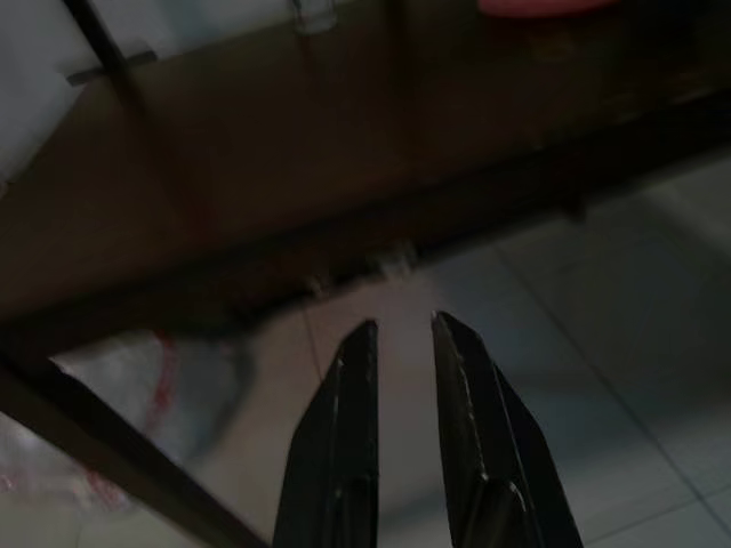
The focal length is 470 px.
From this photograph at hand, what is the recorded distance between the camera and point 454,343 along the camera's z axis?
3.58 inches

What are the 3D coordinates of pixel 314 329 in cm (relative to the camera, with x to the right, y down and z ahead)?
(-12.9, 12.9, 110.0)

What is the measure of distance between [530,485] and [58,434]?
437mm

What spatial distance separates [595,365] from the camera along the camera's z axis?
0.899 m

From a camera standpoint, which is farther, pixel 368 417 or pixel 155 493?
pixel 155 493

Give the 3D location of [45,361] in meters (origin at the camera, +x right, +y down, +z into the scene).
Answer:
(-0.236, 0.063, 0.338)

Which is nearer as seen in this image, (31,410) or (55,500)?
(31,410)

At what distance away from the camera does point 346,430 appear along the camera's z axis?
0.074m

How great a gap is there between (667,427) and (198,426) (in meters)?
0.883

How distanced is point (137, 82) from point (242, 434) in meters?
0.682

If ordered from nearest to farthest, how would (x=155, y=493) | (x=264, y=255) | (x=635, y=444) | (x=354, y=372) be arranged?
(x=354, y=372) → (x=264, y=255) → (x=155, y=493) → (x=635, y=444)

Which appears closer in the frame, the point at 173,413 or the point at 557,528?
the point at 557,528

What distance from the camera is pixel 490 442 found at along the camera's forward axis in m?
0.071

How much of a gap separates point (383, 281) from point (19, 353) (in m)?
0.901

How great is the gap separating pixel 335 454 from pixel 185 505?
511 mm

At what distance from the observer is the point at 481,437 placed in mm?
72

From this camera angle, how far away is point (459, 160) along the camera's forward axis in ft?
1.041

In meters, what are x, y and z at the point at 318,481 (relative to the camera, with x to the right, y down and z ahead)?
(-0.008, 0.030, 0.068)

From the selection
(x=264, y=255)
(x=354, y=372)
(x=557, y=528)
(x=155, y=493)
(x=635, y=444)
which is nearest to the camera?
(x=557, y=528)

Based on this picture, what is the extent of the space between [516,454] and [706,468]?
35.33 inches

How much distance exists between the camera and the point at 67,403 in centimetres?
37.8

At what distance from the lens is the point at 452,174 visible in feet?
1.040

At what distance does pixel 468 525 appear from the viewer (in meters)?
0.071
